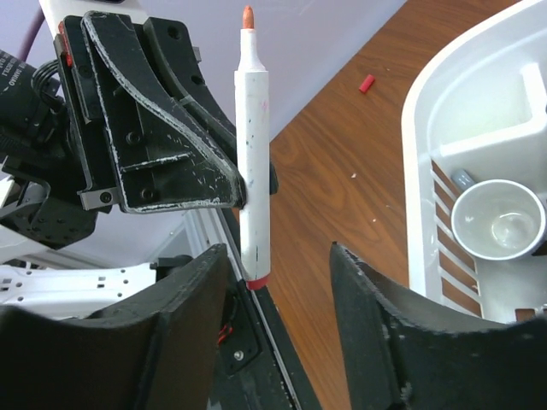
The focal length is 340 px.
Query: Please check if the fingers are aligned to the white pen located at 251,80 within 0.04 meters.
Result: no
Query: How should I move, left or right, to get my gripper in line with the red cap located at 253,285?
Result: left
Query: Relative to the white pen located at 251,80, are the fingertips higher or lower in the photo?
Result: lower
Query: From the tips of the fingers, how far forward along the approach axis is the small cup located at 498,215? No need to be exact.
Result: 13 centimeters
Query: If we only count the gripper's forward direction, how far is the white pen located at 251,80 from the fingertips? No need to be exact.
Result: 3 centimeters
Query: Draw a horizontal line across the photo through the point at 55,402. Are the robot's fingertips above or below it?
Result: above
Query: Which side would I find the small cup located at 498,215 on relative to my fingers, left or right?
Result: right
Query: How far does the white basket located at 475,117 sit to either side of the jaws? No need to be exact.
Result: 19 centimeters right
